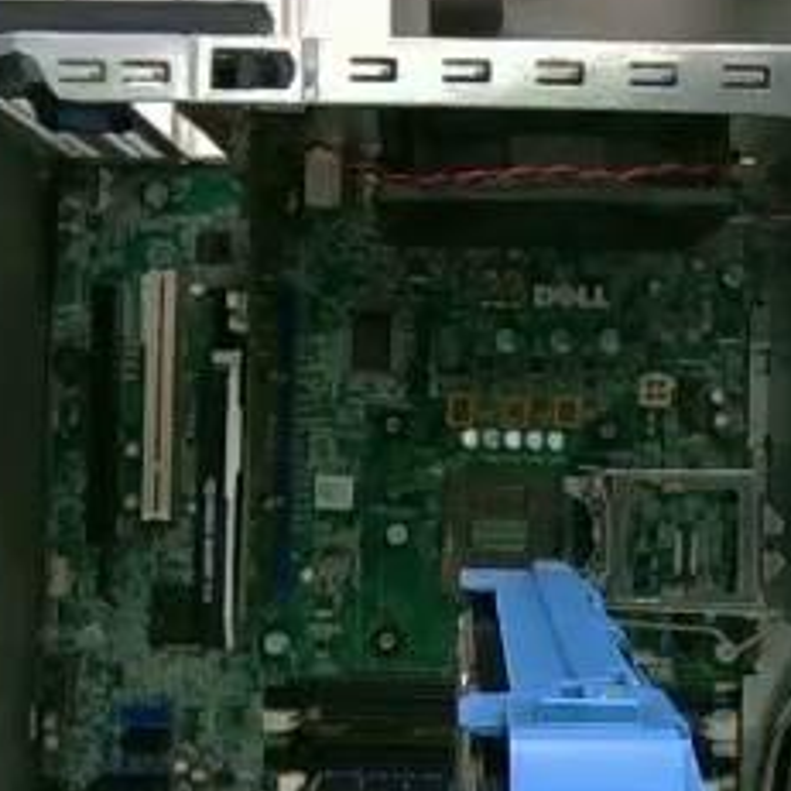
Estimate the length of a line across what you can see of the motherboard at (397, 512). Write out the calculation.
Real size ≈ 24.4 cm
Opposite edges: (52, 498), (760, 528)
Size in the image = √((760 - 52)² + (528 - 498)²) = 709 px
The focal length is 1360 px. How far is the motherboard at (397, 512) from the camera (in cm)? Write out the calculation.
Distance from the camera = focal length × real size / size in the image = 1360 × 24.4 / 709 = 46.8 cm
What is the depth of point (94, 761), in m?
0.472
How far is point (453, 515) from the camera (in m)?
0.474
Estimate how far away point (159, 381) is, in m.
0.463
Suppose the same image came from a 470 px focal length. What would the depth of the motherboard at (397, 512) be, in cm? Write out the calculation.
Distance from the camera = focal length × real size / size in the image = 470 × 24.4 / 709 = 16.2 cm
